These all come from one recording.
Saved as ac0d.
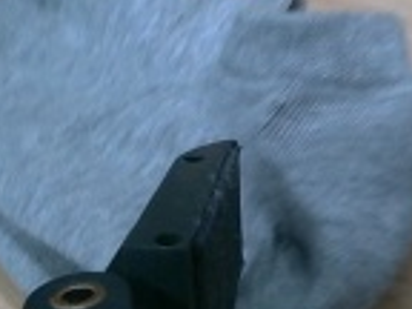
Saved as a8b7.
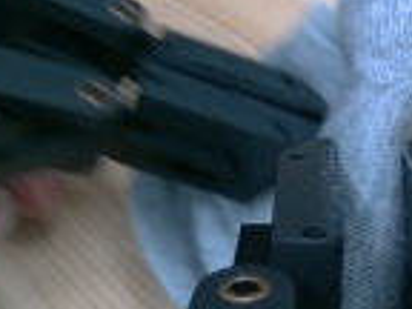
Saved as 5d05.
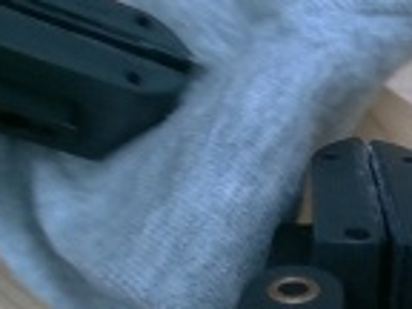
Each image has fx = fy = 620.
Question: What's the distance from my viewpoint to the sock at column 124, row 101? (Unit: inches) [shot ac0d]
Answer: 5.5 inches.

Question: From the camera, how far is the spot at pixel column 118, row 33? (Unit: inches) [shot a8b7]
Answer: 5.1 inches.

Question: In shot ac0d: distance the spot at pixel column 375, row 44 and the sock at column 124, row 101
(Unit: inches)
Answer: 2.4 inches.

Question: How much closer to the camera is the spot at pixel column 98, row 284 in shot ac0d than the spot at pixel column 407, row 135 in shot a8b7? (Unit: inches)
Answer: 0.9 inches.

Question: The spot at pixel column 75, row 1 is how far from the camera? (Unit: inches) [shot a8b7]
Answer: 5.1 inches.

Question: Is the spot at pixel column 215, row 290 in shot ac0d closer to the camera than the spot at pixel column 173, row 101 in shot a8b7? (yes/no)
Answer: Yes.

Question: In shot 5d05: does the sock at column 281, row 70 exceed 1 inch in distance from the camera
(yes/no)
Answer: Yes.

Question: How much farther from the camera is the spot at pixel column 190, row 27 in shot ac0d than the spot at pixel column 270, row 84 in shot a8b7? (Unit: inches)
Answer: 1.0 inches.

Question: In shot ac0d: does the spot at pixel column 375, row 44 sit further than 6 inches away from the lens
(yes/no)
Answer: No.

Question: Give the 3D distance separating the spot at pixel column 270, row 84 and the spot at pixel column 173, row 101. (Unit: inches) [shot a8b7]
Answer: 0.8 inches.

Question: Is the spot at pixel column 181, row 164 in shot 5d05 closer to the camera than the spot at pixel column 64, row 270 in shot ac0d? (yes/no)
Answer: Yes.

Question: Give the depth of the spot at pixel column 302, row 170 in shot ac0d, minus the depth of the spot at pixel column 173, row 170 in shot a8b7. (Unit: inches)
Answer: -0.8 inches.

